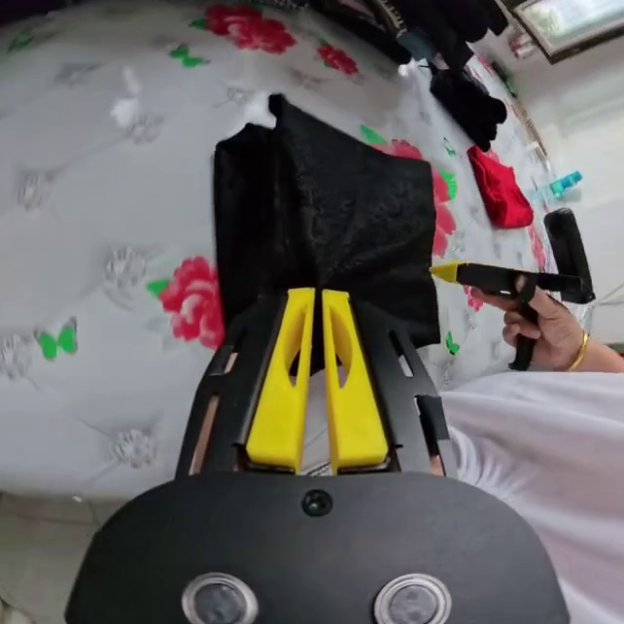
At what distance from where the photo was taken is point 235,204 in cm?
22.5

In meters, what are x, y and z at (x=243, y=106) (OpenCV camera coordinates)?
(-0.077, -0.221, 0.241)

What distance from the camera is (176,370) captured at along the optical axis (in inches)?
7.63

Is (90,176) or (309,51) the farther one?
(309,51)

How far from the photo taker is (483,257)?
459 mm

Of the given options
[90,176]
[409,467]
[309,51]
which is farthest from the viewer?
[309,51]

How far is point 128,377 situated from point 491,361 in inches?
21.02

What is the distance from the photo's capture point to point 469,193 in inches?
18.40

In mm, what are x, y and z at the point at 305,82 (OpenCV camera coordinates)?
(-11, -306, 287)

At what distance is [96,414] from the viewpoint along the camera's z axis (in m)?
0.158

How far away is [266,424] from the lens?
0.229 feet

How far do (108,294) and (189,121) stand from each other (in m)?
0.177

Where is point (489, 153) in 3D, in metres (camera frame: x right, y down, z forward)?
(0.506, -0.444, 0.596)

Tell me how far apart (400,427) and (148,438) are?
19.4 cm

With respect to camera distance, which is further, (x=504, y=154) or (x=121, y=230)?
(x=504, y=154)

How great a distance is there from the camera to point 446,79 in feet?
1.470

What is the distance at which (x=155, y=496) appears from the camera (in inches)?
1.85

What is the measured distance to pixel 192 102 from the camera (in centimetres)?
21.2

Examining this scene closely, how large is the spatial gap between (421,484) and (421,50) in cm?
60.8

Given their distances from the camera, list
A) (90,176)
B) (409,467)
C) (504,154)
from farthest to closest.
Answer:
(504,154) > (90,176) > (409,467)

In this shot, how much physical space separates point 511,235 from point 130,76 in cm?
82.1

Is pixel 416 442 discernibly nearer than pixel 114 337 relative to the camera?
Yes

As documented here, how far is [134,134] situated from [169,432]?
0.835 feet
